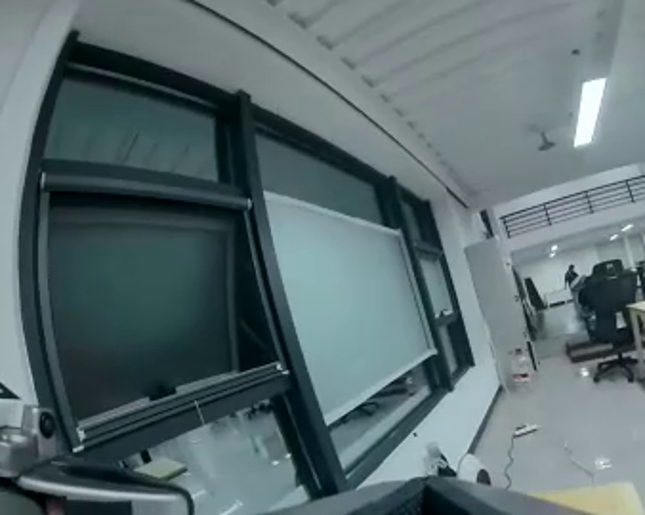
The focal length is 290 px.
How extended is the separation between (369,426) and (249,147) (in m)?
1.951

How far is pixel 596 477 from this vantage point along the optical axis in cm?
77.7

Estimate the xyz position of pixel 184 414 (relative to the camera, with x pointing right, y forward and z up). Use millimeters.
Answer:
(-500, 903, -488)

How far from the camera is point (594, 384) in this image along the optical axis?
1802 millimetres

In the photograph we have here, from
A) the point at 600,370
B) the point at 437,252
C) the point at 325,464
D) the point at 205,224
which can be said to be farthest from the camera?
the point at 437,252

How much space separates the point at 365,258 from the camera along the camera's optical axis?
2299 mm

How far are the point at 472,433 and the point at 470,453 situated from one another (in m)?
0.199

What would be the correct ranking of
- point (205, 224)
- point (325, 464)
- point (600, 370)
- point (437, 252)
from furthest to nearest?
1. point (437, 252)
2. point (600, 370)
3. point (205, 224)
4. point (325, 464)

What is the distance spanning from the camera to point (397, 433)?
1.675 metres

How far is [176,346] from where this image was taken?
127.1 centimetres

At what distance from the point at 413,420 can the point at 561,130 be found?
3596 millimetres

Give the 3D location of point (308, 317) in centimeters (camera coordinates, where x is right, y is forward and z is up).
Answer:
(-8.7, 163.0, -32.7)

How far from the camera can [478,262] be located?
3.170m

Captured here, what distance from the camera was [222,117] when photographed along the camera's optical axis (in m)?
1.839

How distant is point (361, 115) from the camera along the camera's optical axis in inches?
89.28

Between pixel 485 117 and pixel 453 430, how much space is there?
2982 millimetres

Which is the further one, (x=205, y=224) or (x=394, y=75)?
(x=394, y=75)

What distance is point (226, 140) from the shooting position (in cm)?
180.8

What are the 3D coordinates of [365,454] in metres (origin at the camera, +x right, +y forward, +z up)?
(0.192, 1.478, -1.177)

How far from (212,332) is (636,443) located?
2585mm

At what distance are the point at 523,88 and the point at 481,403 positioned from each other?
3083 mm

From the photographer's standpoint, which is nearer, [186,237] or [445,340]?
[186,237]

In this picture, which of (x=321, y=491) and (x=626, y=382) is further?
(x=626, y=382)
